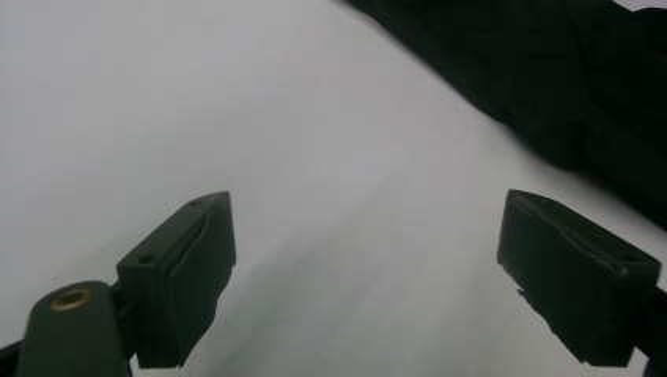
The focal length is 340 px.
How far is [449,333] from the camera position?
13.0 cm

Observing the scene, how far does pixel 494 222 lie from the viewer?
0.161 m

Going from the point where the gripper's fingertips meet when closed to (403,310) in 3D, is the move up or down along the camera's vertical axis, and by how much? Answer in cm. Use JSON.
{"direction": "down", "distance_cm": 4.0}

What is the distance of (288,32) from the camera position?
0.699 ft

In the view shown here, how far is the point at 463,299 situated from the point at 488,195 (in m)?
0.057

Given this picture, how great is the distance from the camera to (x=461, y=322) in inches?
5.24

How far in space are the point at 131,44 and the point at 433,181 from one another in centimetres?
17.7

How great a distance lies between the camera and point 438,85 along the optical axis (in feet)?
0.685

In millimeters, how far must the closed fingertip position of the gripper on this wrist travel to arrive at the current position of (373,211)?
41

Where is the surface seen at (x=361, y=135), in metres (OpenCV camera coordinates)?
(0.014, -0.027, 0.177)

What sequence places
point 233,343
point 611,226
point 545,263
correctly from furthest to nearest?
point 611,226 > point 233,343 > point 545,263

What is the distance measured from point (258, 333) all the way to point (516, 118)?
6.98 inches

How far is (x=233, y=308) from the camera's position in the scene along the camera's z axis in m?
0.122

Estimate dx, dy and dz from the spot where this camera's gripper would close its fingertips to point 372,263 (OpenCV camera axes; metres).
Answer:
(0.006, 0.023, 0.027)

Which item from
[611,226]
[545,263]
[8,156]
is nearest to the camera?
[545,263]

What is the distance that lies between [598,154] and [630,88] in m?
0.085

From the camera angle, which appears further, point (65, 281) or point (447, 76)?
point (447, 76)

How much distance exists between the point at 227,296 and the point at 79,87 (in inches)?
5.04

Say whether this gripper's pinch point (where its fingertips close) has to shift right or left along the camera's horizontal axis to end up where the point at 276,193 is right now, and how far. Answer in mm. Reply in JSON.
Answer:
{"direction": "left", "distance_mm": 35}

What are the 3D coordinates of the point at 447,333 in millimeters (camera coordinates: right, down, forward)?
(43, 56, 130)

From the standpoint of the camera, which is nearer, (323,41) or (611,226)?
(611,226)

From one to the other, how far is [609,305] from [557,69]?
0.713 feet

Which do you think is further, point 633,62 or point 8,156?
point 633,62

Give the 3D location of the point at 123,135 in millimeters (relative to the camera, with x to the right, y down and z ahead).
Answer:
(-95, -24, 153)

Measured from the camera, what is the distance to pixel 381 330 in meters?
0.126

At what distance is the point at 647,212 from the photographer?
0.181 metres

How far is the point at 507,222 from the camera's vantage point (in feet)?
0.304
